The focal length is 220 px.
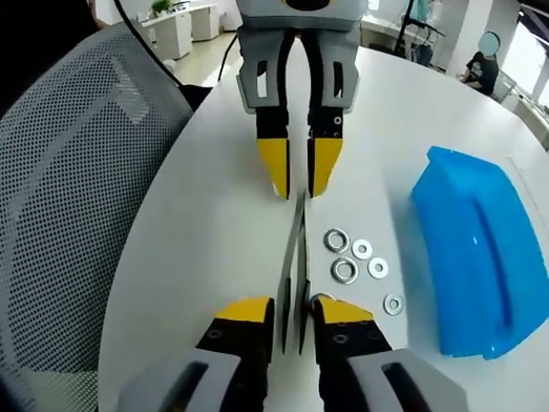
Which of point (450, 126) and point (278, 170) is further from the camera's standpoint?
point (450, 126)

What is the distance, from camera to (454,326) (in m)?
0.095

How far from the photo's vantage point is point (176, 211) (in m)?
0.167

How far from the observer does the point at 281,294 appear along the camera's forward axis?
0.436ft

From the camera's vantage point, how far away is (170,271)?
0.138 meters

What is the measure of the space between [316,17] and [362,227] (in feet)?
0.500

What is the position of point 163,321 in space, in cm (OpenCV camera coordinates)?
(-7.4, 7.4, 11.8)

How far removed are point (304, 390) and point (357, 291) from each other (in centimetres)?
7.4

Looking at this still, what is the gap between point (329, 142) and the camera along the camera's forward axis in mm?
144

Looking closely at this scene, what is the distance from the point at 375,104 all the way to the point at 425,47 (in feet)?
7.647

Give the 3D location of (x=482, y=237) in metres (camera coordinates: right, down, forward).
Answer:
(0.209, 0.035, 0.150)

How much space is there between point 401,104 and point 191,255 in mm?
363

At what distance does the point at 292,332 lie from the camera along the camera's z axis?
0.118m

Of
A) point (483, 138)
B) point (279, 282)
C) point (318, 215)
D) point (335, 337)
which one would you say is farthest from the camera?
point (483, 138)

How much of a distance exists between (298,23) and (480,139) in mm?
399

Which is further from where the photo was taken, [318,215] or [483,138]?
[483,138]

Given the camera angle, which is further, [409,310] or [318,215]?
[318,215]

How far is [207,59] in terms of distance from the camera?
2.310 m

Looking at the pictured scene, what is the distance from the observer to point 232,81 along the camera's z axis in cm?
30.6

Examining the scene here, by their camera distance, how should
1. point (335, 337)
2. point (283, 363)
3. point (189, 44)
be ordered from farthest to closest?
point (189, 44)
point (283, 363)
point (335, 337)

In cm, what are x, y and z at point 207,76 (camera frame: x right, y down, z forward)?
(-73.1, -132.9, 195.3)

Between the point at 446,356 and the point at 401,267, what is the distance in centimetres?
8.5

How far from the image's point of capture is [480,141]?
0.260 meters
